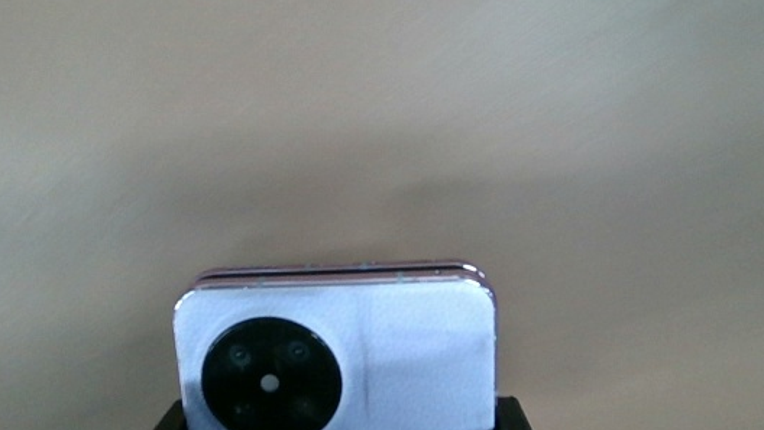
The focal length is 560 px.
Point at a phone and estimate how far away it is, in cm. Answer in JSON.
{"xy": [340, 384], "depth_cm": 12.4}
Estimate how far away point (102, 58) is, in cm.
21.3
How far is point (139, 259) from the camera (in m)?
0.226
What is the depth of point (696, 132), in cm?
21.7
